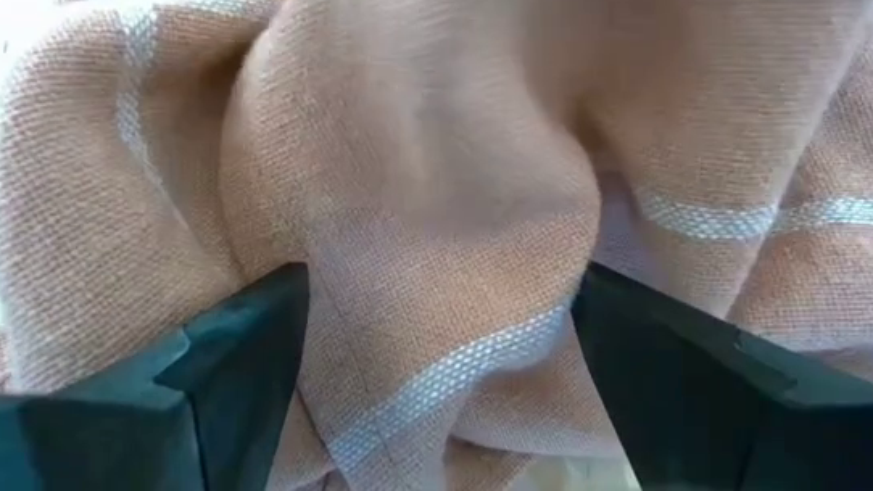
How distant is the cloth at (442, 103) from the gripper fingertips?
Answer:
The fingertips are 1.5 in from the cloth at (442, 103).
